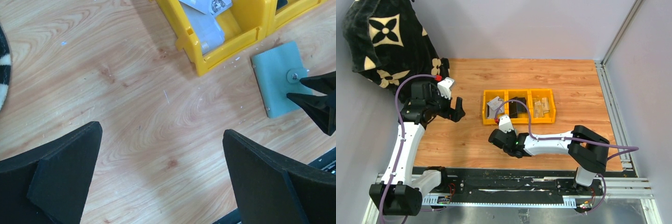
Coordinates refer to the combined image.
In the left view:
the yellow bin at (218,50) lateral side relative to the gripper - Right
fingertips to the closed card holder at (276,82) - 27.6 centimetres
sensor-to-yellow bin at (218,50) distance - 31.0 centimetres
